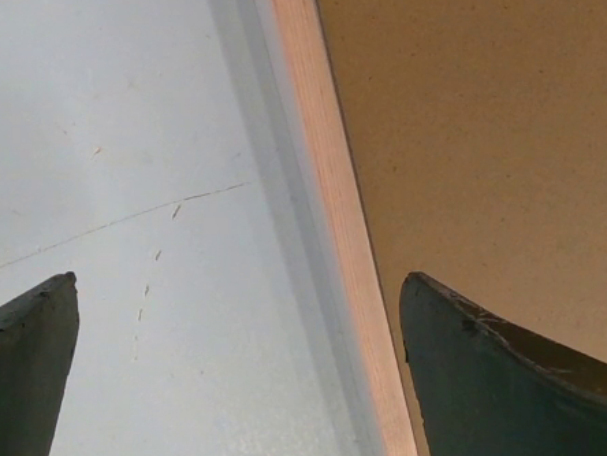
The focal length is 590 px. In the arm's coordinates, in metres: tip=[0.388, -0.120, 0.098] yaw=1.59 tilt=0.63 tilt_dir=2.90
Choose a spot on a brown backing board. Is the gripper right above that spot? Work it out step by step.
Brown backing board: at (570, 26)
Where the gripper would land: (198, 204)
Offset right in the picture: about 0.150 m
Offset up in the picture: about 0.067 m
Picture right, in the arm's axes = (cos(yaw), sin(yaw)) = (cos(1.59), sin(1.59)) = (-0.019, 1.000)
Picture up, in the arm's axes = (-sin(yaw), cos(yaw)) = (-1.000, -0.019)
Move = offset right * picture right + offset up * picture up = 0.150 * (-0.019, 1.000) + 0.067 * (-1.000, -0.019) = (-0.070, 0.149) m
New position = tip + move = (0.388, -0.120) + (-0.070, 0.149) = (0.318, 0.029) m
Distance to move = sqrt((-0.070)^2 + 0.149^2) = 0.165 m
Lined up (within 0.02 m)? 0.165 >= 0.02, so no
